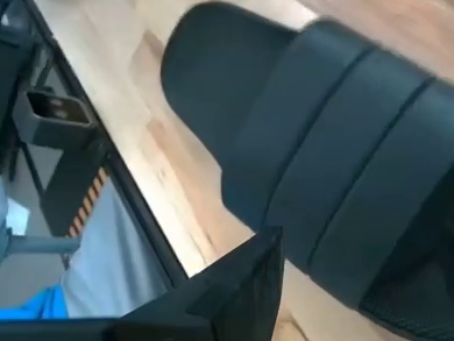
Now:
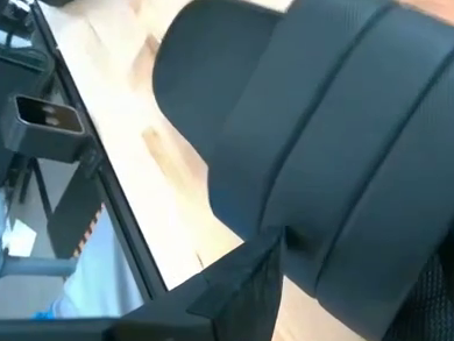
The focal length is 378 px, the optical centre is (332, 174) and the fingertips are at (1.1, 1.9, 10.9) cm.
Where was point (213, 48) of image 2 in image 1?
[215, 54]
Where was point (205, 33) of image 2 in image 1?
[206, 39]
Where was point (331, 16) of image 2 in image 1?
[323, 56]
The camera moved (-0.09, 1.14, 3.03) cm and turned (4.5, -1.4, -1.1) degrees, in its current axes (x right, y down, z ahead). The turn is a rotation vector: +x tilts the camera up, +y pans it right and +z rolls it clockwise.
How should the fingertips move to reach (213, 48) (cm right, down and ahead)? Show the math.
Same point in image 1: (215, 54)
Lens distortion: small
Without the rotation = (215, 54) rotated by (-4.5, 1.4, 1.1) degrees = (229, 85)
Parallax in y = 85 - 48 = 37 px
Pixels from centre = 85 - 174 = -89 px
Depth = (focal length * move down - pixels from centre * move ahead) / parallax = (378 * 1.14 - (-89) * 3.03) / 37 = (430.92 - (-269.67)) / 37 = 700.59 / 37 = 18.9 cm
Right of the camera = (x - centre x) * depth / focal length = (213 - 332) * 18.9 / 378 = -6.0 cm
Down from the camera = (y - centre y) * depth / focal length = (48 - 174) * 18.9 / 378 = -6.3 cm
Offset = (right, down, depth) - fingertips = (-6.0, -6.3, 18.9) - (1.1, 1.9, 10.9) = (-7.1, -8.2, 8.0) cm
Between the fingers? no
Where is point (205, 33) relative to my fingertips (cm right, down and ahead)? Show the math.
Same point in image 1: (206, 39)
Lens distortion: small
Without the rotation = (206, 39) rotated by (-4.5, 1.4, 1.1) degrees = (221, 70)
Parallax in y = 70 - 33 = 37 px
Pixels from centre = 70 - 174 = -104 px
Depth = (focal length * move down - pixels from centre * move ahead) / parallax = (378 * 1.14 - (-104) * 3.03) / 37 = (430.92 - (-315.12)) / 37 = 746.04 / 37 = 20.2 cm
Right of the camera = (x - centre x) * depth / focal length = (205 - 332) * 20.2 / 378 = -6.8 cm
Down from the camera = (y - centre y) * depth / focal length = (33 - 174) * 20.2 / 378 = -7.5 cm
Offset = (right, down, depth) - fingertips = (-6.8, -7.5, 20.2) - (1.1, 1.9, 10.9) = (-7.9, -9.4, 9.3) cm
Between the fingers? no
